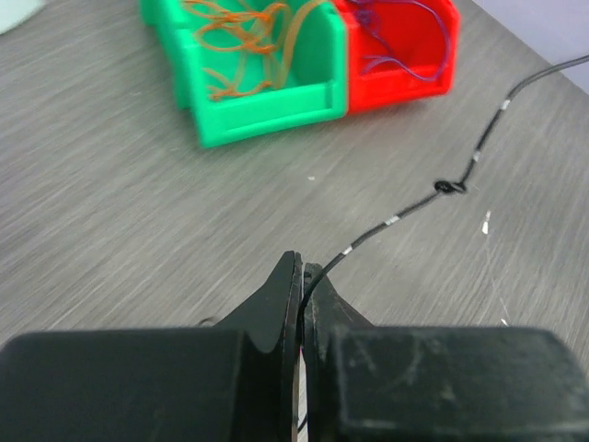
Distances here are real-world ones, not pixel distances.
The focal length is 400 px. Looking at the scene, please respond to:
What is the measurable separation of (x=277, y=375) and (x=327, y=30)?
29.3 cm

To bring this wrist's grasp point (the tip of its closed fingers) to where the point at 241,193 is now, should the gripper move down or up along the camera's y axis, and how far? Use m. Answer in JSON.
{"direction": "up", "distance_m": 0.039}

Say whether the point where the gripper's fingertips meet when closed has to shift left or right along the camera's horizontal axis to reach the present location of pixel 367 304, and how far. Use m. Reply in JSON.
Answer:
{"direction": "right", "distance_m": 0.051}

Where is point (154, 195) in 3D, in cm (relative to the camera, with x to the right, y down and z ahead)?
(-9.9, -1.8, 28.5)

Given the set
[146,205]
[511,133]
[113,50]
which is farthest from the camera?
[511,133]

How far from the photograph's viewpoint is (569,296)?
1.113 feet

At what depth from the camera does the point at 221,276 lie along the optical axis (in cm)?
27.2

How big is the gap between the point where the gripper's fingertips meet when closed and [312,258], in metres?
0.15

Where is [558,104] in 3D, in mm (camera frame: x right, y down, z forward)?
(313, -138, 456)

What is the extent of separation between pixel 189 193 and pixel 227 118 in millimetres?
61

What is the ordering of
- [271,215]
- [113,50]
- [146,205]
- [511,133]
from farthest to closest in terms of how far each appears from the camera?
[511,133] > [113,50] > [271,215] > [146,205]

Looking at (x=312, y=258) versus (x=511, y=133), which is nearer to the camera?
(x=312, y=258)

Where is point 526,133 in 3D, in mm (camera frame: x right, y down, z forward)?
(252, -94, 418)

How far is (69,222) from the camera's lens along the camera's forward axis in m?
0.26

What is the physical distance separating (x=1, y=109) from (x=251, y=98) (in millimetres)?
174

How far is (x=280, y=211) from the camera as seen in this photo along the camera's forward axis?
30.4 cm

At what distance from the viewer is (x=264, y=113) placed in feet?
0.95

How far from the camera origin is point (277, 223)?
0.983 feet

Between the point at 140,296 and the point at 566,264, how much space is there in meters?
0.36

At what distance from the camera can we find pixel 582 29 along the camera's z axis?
1.600 feet

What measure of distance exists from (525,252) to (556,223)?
0.06 m

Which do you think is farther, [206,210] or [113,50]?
[113,50]

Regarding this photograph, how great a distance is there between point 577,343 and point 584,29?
1.335ft

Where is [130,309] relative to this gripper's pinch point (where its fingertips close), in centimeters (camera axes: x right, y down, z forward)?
(-10.5, 3.6, 10.0)

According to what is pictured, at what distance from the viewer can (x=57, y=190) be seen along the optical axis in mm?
269

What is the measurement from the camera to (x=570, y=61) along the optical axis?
0.50m

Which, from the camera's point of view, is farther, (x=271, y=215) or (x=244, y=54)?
(x=244, y=54)
